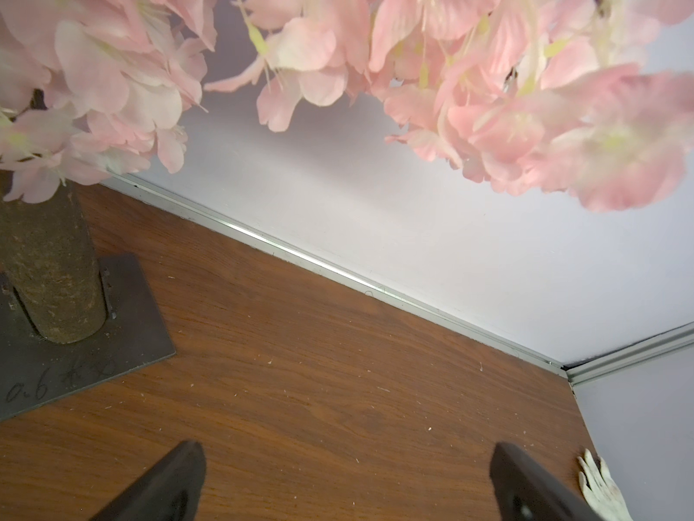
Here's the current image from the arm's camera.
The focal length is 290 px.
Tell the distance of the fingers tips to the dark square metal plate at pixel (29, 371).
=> 34 centimetres.
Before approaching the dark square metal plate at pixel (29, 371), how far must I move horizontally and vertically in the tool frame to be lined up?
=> Left by 29 centimetres and down by 11 centimetres.
